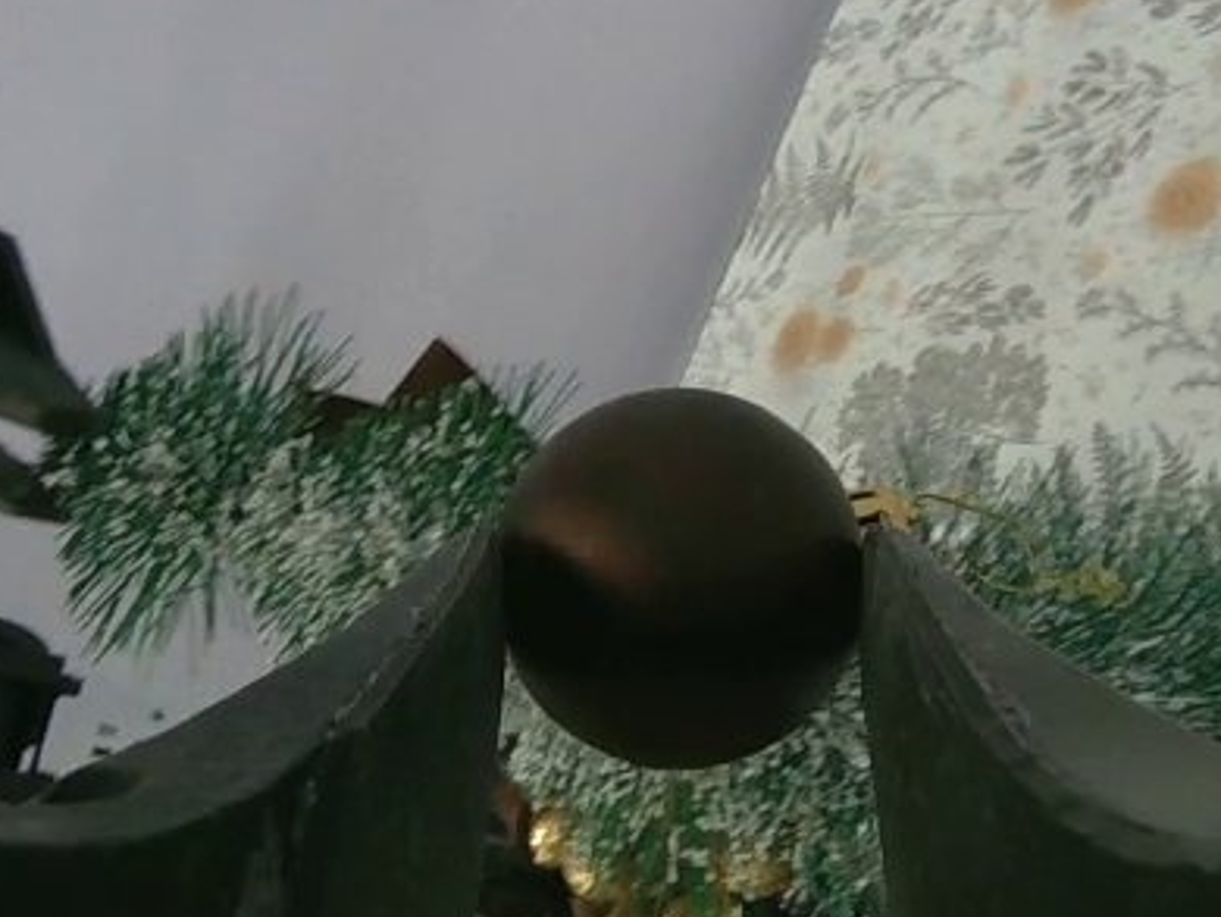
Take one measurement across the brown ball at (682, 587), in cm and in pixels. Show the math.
Physical span ≈ 4.5 cm
Edge pixels: (682, 389), (682, 768)
Span in pixels = 768 − 389 = 379 px
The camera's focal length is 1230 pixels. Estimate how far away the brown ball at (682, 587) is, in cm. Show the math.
Distance = focal length × physical span ÷ span in pixels = 1230 × 4.5 ÷ 379 = 14.6 cm
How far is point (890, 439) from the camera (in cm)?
66.9
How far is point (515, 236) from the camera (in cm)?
89.9
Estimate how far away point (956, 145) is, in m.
0.716
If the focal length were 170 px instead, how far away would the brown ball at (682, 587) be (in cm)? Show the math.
Distance = focal length × physical span ÷ span in pixels = 170 × 4.5 ÷ 379 = 2.0 cm
